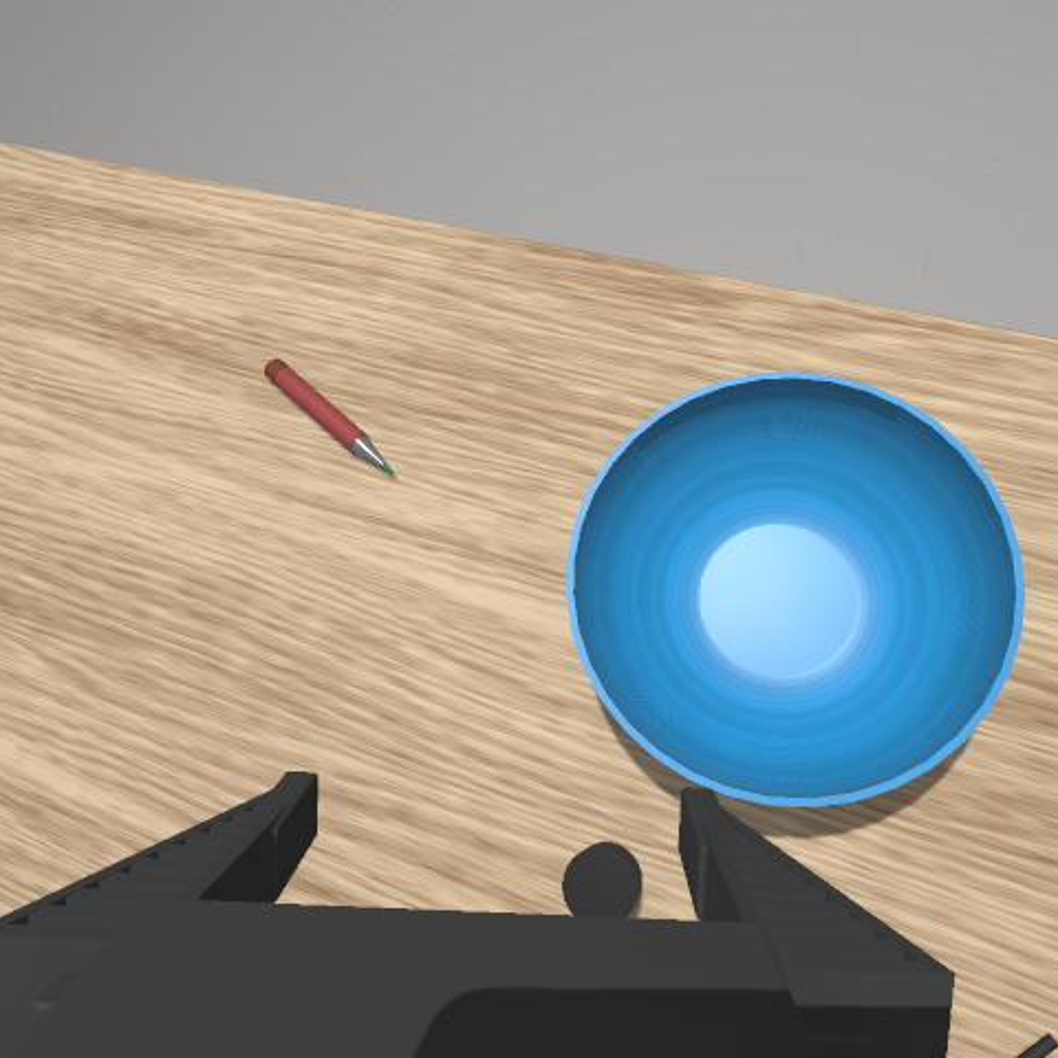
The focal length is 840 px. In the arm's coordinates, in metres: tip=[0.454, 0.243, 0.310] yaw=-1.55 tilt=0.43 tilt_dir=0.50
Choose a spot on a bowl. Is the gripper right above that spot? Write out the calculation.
Bowl: pixel (794, 589)
Where the gripper would land: (634, 777)
Gap right in the image: about 0.071 m
Gap up in the image: about 0.084 m
Image right, in the arm's axes = (cos(yaw), sin(yaw)) = (cos(-1.55), sin(-1.55)) = (0.021, -1.000)
Image up, in the arm's axes = (-sin(yaw), cos(yaw)) = (1.000, 0.021)
Move = gap right * image right + gap up * image up = 0.071 * (0.021, -1.000) + 0.084 * (1.000, 0.021) = (0.085, -0.069) m
Goal = tip + move = (0.454, 0.243) + (0.085, -0.069) = (0.539, 0.174) m
Length of the move = sqrt(0.085^2 + (-0.069)^2) = 0.109 m
Lined up (within 0.02 m)? 0.109 >= 0.02, so no
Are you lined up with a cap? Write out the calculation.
Cap: pixel (602, 882)
Where the gripper would land: (634, 777)
Gap right in the image: about -0.010 m
Gap up in the image: about -0.041 m
Image right, in the arm's axes = (cos(yaw), sin(yaw)) = (cos(-1.55), sin(-1.55)) = (0.021, -1.000)
Image up, in the arm's axes = (-sin(yaw), cos(yaw)) = (1.000, 0.021)
Move = gap right * image right + gap up * image up = -0.010 * (0.021, -1.000) + (-0.041) * (1.000, 0.021) = (-0.041, 0.009) m
Goal = tip + move = (0.454, 0.243) + (-0.041, 0.009) = (0.413, 0.252) m
Length of the move = sqrt((-0.041)^2 + 0.009^2) = 0.042 m
Lined up (within 0.02 m)? 0.042 >= 0.02, so no
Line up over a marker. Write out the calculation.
Marker: pixel (322, 413)
Where the gripper would land: (634, 777)
Gap right in the image: about -0.163 m
Gap up in the image: about 0.175 m
Image right, in the arm's axes = (cos(yaw), sin(yaw)) = (cos(-1.55), sin(-1.55)) = (0.021, -1.000)
Image up, in the arm's axes = (-sin(yaw), cos(yaw)) = (1.000, 0.021)
Move = gap right * image right + gap up * image up = -0.163 * (0.021, -1.000) + 0.175 * (1.000, 0.021) = (0.172, 0.167) m
Goal = tip + move = (0.454, 0.243) + (0.172, 0.167) = (0.626, 0.410) m
Length of the move = sqrt(0.172^2 + 0.167^2) = 0.240 m
Lined up before the move (within 0.02 m)? 0.240 >= 0.02, so no
